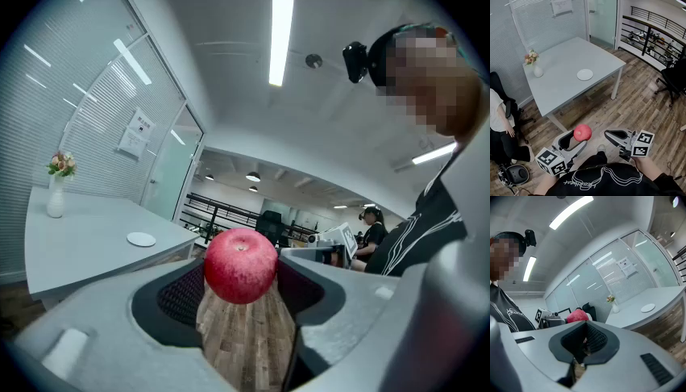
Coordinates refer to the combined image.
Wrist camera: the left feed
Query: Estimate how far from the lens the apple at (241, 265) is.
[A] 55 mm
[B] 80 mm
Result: B
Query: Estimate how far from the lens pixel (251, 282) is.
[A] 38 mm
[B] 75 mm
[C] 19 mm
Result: B
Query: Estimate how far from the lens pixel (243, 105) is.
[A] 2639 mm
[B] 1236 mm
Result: A
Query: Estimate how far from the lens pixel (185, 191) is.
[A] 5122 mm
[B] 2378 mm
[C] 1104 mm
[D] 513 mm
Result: B
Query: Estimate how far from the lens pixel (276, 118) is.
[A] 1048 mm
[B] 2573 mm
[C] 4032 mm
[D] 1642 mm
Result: B
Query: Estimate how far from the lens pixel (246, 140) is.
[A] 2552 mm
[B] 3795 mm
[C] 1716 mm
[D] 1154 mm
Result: A
